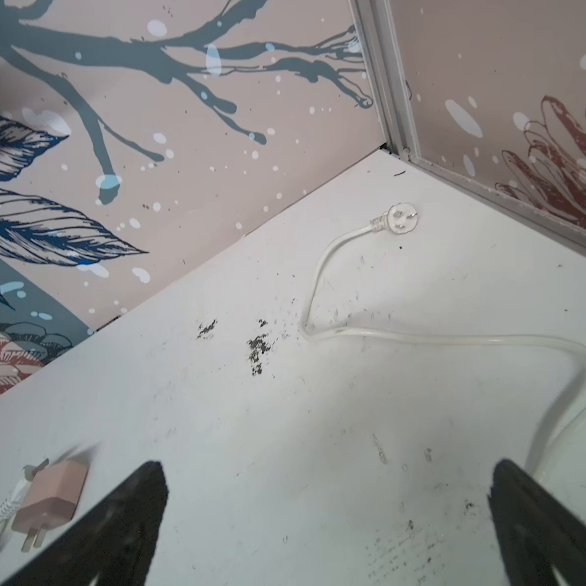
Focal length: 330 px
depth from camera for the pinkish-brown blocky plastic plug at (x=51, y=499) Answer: 289 millimetres
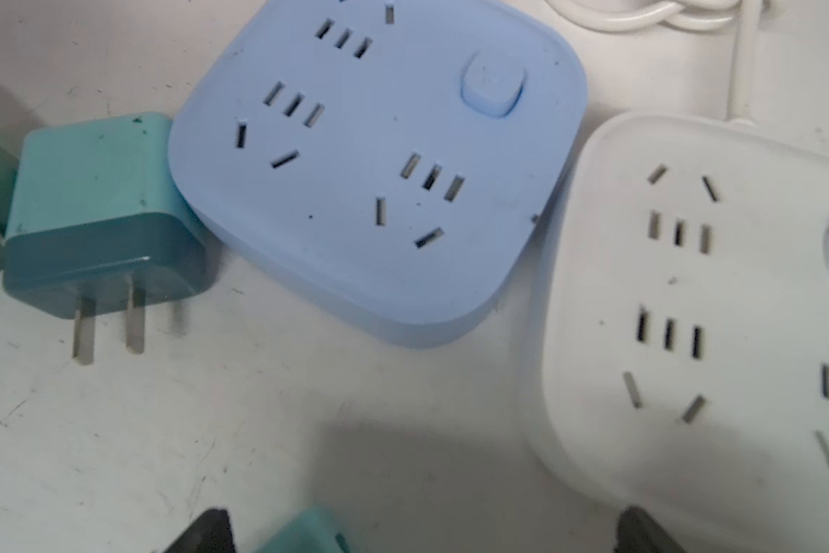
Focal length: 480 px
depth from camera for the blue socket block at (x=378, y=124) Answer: 127 millimetres
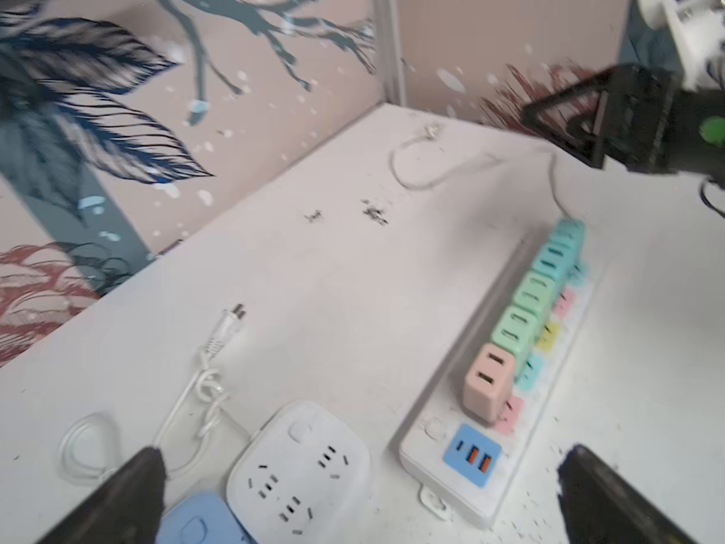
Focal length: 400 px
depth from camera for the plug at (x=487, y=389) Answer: 292 millimetres
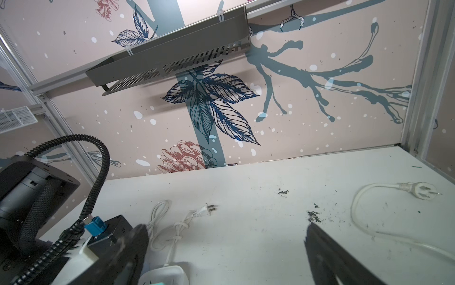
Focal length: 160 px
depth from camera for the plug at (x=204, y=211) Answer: 432 millimetres
